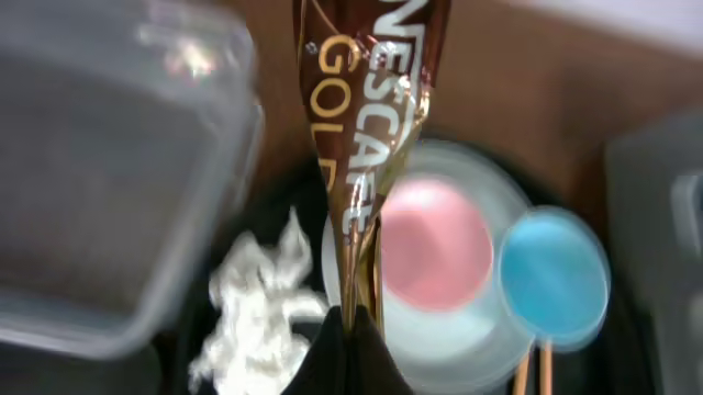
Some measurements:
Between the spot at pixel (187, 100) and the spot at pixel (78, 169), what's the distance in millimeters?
The distance is about 93 millimetres.
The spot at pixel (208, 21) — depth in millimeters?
Looks like 310 millimetres.
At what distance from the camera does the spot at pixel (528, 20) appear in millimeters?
402 millimetres, roughly.
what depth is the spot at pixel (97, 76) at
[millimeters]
It's about 281 millimetres away.
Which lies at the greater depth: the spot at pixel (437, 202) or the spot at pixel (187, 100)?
That would be the spot at pixel (187, 100).
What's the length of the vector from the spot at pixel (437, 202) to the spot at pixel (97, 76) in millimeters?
My estimate is 281 millimetres.
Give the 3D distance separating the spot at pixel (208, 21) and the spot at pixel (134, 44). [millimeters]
Roughly 63 millimetres.
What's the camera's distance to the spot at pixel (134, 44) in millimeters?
284 millimetres or so.
